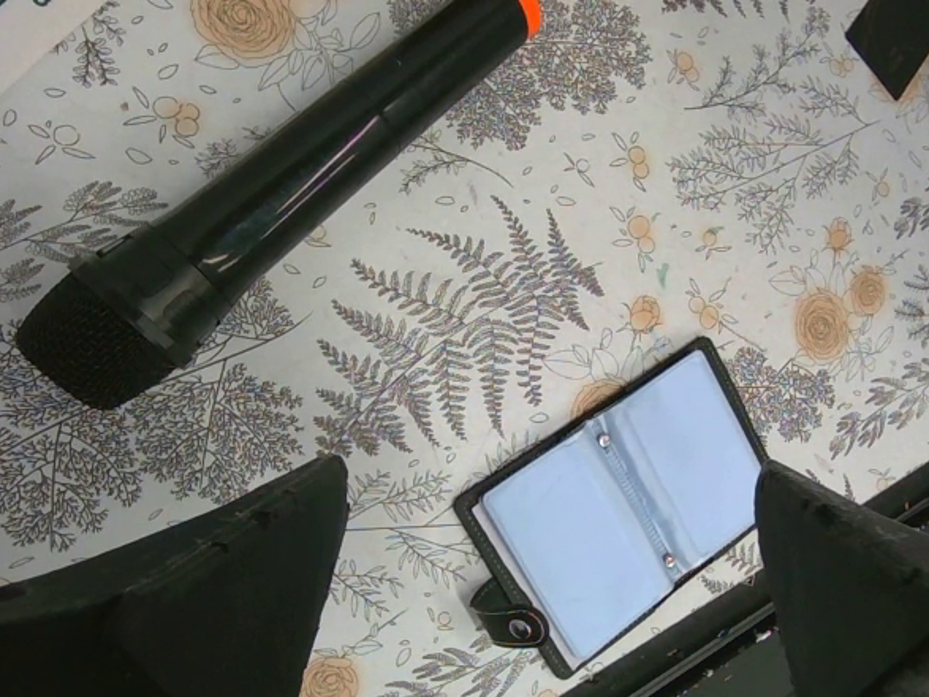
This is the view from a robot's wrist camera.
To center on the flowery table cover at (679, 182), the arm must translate right.
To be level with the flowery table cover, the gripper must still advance 9.0 inches.
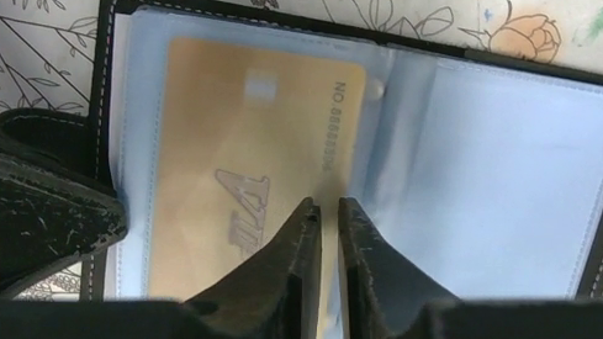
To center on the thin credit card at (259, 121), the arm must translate left.
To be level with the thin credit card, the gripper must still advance 0.7 inches.
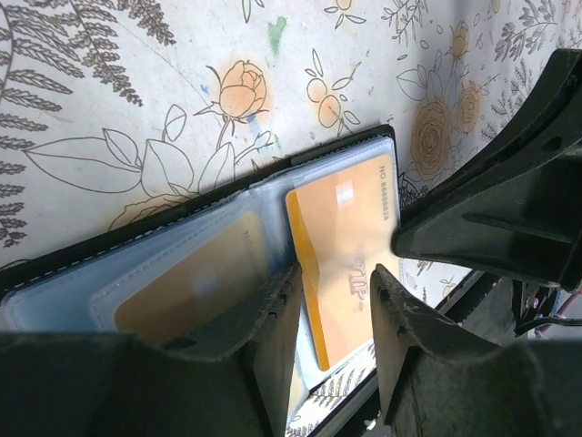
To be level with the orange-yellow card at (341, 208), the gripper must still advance 0.9 inches.
